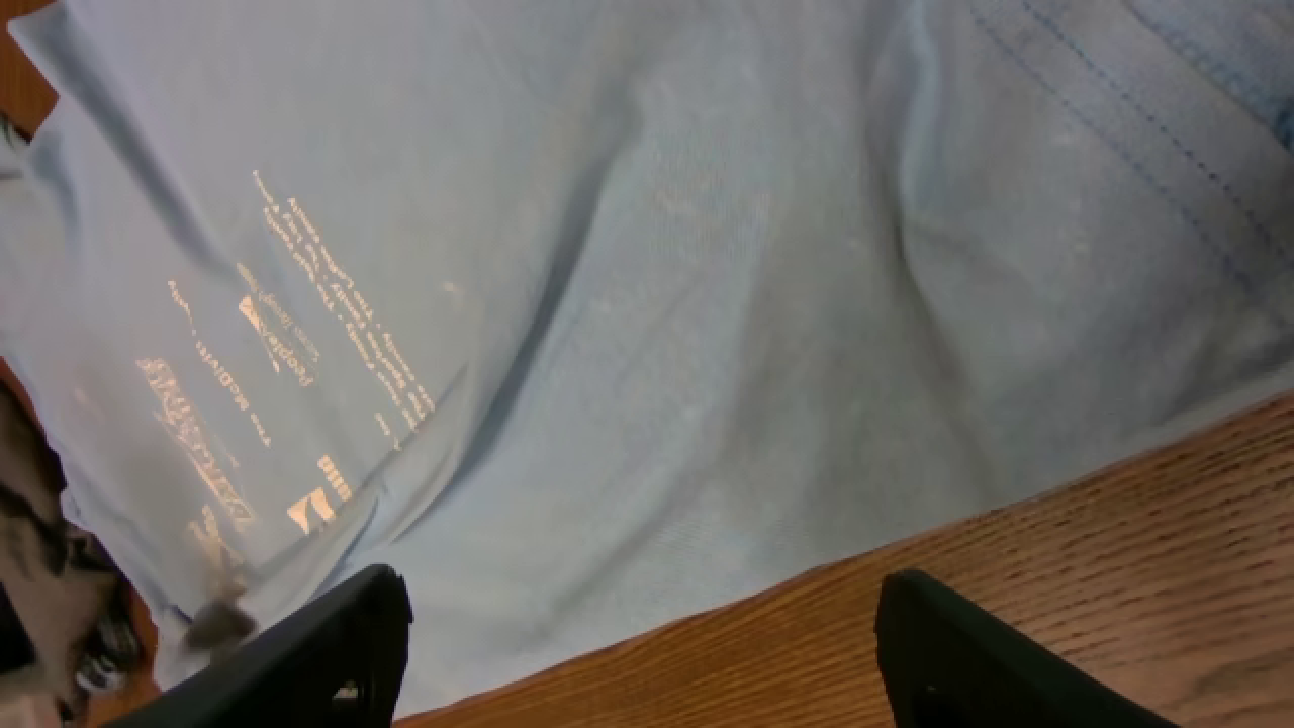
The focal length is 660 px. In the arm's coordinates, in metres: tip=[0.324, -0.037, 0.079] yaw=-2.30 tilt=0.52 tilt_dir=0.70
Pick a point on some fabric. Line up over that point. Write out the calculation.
Fabric: at (811, 265)
Going straight down, the gripper lands at: (817, 392)
Gap right in the image ~ -0.005 m
Gap up in the image ~ 0.032 m
Image right, in the arm's axes = (cos(yaw), sin(yaw)) = (cos(-2.30), sin(-2.30)) = (-0.666, -0.746)
Image up, in the arm's axes = (-sin(yaw), cos(yaw)) = (0.746, -0.666)
Move = gap right * image right + gap up * image up = -0.005 * (-0.666, -0.746) + 0.032 * (0.746, -0.666) = (0.027, -0.018) m
Goal = tip + move = (0.324, -0.037) + (0.027, -0.018) = (0.351, -0.055) m
Distance to move = sqrt(0.027**2 + (-0.018)**2) = 0.032 m
Lined up to begin with (within 0.02 m)? 0.032 >= 0.02, so no
